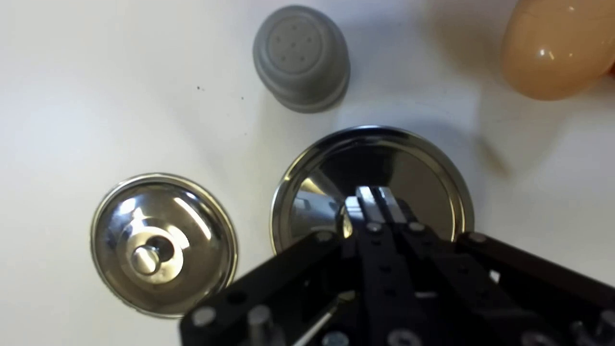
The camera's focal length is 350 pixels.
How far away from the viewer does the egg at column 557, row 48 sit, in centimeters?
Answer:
About 14.5 centimeters from the camera.
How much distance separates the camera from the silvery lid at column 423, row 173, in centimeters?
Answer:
Depth: 18.5 centimeters.
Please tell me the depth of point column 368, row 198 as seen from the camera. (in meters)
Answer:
Its depth is about 0.157 meters.
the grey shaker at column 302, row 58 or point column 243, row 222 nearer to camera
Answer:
It looks like the grey shaker at column 302, row 58 is nearer.
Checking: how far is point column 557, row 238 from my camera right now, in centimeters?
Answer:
It's about 19.6 centimeters away.
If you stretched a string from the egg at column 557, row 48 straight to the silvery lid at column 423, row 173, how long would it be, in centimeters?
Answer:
Estimated: 7.8 centimeters.
